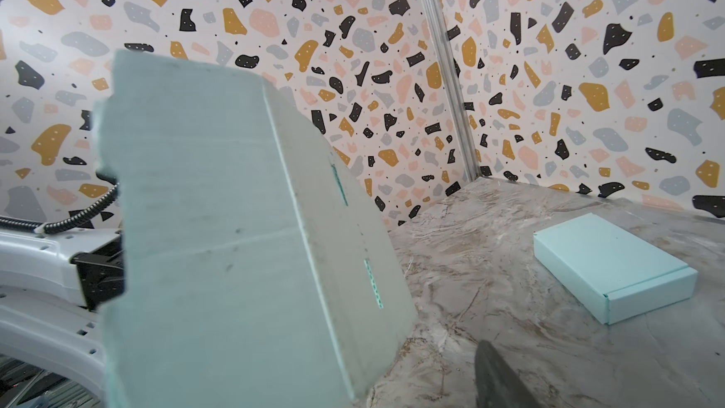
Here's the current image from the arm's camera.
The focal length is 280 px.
**Question:** What's the approach-axis offset to the box at column 618, row 274 from the fingertips (millimetres)?
**Answer:** ~198 millimeters

**Question:** Test item: indicate whether the box at column 618, row 274 is located left or right of the gripper.
**Answer:** right

